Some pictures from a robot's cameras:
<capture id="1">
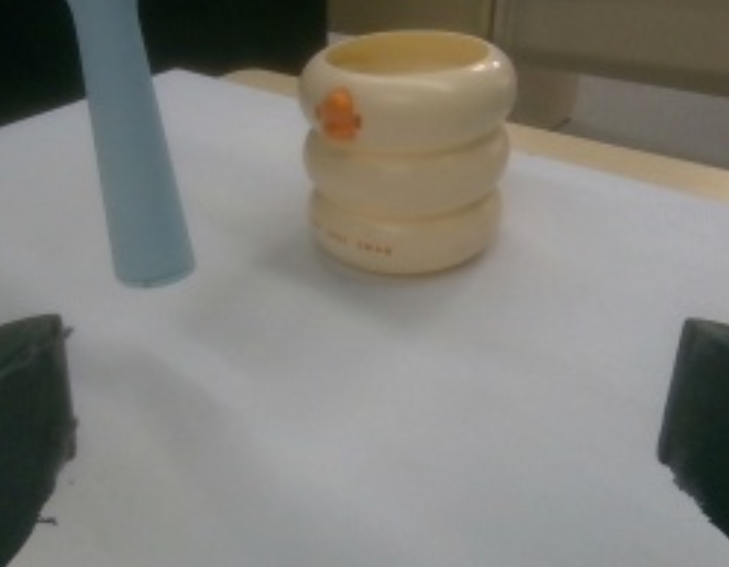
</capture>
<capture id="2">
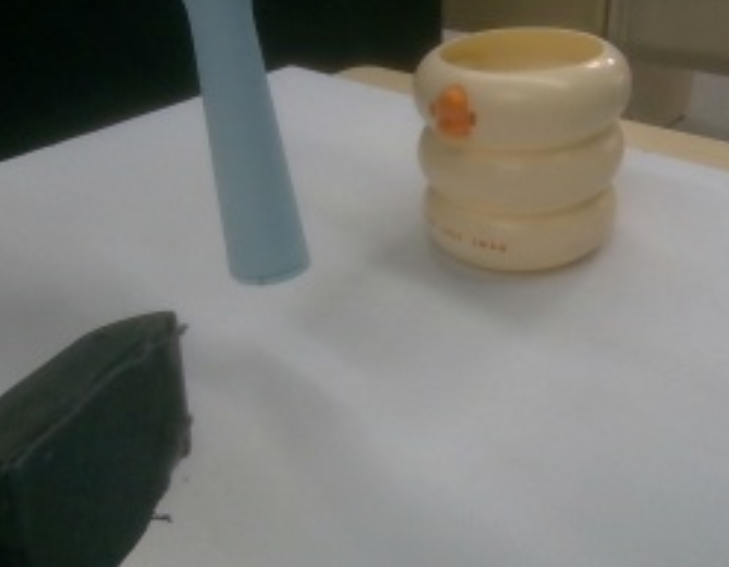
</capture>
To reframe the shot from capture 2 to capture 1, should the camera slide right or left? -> Right
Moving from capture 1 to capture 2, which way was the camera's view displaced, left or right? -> Left
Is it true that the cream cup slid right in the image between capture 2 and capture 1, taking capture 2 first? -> No
